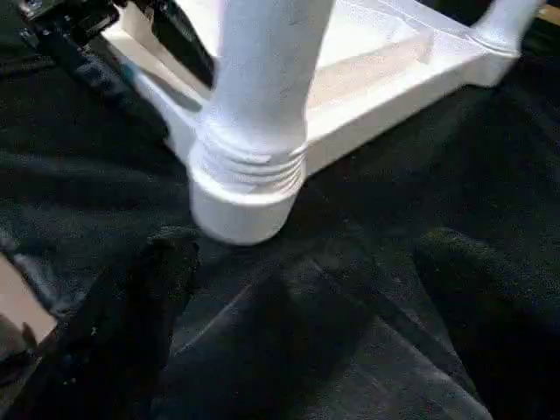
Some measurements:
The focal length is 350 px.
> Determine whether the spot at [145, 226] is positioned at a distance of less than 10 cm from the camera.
no
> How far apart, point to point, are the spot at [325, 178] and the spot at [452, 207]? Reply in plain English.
10.7 cm
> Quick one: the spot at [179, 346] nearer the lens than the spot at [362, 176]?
yes
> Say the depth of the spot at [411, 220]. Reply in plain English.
Its depth is about 26.2 cm.
